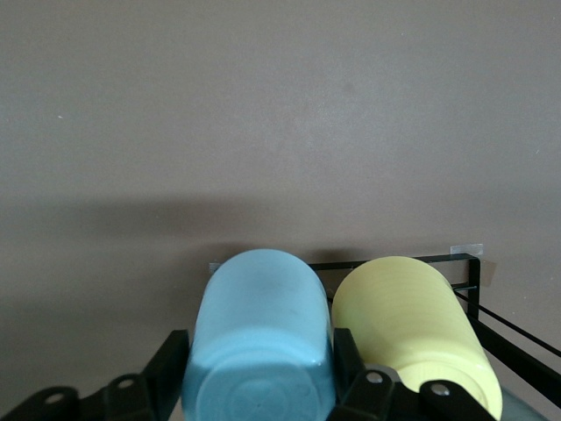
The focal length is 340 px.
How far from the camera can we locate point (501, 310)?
1.039 feet

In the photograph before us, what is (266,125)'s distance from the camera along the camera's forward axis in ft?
0.882

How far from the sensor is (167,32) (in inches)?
9.87

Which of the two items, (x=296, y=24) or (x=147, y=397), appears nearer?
(x=147, y=397)

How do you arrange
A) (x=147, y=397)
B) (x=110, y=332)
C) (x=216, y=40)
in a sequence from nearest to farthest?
(x=147, y=397) → (x=216, y=40) → (x=110, y=332)

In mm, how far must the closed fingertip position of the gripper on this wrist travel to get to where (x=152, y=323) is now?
156

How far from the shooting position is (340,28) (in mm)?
264

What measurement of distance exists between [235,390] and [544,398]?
1.212ft

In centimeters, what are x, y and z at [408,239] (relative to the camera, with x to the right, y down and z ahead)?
(11.0, 2.2, 29.6)

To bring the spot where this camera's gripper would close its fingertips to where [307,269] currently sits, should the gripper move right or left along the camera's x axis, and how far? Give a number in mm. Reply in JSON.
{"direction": "right", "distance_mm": 23}

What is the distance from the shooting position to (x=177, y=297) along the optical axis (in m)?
0.281

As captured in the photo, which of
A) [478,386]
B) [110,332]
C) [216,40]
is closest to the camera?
[478,386]

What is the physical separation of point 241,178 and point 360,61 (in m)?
0.133

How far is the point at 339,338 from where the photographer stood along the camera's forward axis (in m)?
0.144

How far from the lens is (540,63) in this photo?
285mm

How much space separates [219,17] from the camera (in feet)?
0.830

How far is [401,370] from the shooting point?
135mm

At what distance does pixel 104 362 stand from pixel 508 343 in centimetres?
31.6

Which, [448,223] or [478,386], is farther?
[448,223]

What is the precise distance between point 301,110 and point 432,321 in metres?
0.185

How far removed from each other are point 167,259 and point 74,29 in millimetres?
182

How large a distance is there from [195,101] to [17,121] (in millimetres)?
131

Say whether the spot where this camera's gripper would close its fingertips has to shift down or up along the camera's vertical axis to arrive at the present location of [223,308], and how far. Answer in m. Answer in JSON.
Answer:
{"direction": "up", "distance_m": 0.023}

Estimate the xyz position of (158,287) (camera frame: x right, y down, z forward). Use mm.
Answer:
(-103, 60, 278)

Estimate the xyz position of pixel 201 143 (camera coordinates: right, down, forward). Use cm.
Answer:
(-6.4, -5.5, 26.5)

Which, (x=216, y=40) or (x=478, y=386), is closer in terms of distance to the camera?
(x=478, y=386)

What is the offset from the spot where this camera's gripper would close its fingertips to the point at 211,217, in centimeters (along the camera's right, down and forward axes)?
(-4.7, -6.0, 11.0)
